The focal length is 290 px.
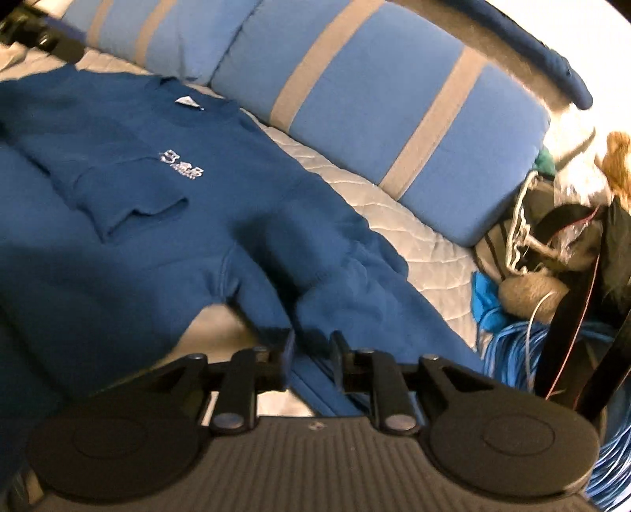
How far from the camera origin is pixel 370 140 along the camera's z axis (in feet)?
1.408

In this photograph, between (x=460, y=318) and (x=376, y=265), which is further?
(x=460, y=318)

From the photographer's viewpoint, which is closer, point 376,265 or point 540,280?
point 376,265

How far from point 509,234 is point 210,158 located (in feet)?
1.440

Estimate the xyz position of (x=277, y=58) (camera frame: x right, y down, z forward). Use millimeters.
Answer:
(-64, -356, 406)

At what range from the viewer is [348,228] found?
0.769 ft

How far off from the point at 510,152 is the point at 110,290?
21.70 inches

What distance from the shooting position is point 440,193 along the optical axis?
0.439 metres

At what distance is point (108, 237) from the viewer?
17.1 centimetres

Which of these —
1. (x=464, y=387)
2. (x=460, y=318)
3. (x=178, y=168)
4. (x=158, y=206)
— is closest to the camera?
(x=464, y=387)

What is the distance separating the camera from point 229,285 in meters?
0.189

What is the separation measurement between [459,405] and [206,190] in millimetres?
271

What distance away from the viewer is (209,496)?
0.034m

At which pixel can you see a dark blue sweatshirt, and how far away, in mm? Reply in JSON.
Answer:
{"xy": [157, 236], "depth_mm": 198}

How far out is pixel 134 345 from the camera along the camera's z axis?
0.471ft

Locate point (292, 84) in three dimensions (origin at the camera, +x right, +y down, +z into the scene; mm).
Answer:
(-37, -301, 419)

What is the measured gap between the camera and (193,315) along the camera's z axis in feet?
0.576

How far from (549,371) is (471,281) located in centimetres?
19.1
